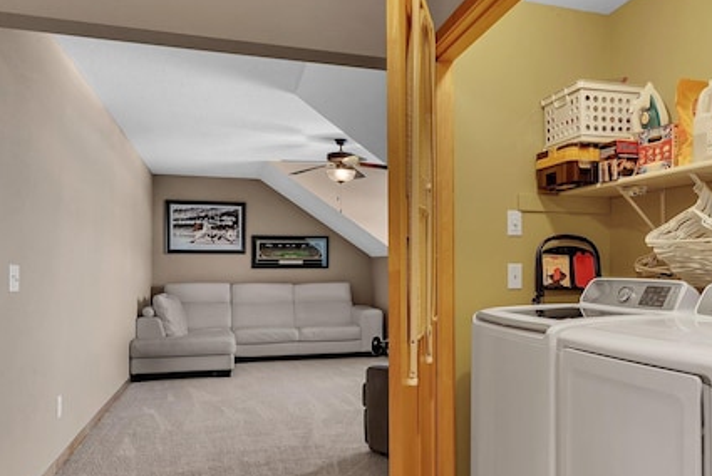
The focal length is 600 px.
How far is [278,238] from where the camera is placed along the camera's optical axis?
328 inches

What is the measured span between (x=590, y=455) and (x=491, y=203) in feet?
4.09

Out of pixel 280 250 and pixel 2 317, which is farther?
pixel 280 250

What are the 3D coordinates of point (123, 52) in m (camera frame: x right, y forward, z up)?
(-1.33, 3.68, 1.06)

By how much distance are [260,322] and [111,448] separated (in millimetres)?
3981

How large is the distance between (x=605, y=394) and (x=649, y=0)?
6.01 ft

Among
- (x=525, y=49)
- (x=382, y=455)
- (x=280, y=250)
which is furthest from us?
(x=280, y=250)

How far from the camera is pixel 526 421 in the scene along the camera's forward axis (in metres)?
1.88

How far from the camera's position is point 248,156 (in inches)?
265

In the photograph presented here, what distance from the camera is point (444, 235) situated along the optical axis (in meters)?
2.46

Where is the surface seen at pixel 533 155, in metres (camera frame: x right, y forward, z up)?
(0.78, 2.59, 0.36)

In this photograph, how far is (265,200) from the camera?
8.30 metres

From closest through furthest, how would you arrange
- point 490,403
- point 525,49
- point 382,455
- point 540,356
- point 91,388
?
point 540,356 < point 490,403 < point 525,49 < point 382,455 < point 91,388

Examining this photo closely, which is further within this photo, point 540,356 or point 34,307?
point 34,307

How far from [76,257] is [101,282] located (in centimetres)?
80

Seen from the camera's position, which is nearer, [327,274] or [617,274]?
[617,274]

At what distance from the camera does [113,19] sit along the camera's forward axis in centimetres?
235

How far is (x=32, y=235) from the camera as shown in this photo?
10.1 ft

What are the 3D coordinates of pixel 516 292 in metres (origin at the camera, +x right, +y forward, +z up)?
(0.70, 2.56, -0.24)

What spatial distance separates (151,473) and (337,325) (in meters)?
4.46

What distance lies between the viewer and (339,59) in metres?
2.60

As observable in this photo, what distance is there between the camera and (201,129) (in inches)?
217

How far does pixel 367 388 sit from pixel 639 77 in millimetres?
2211
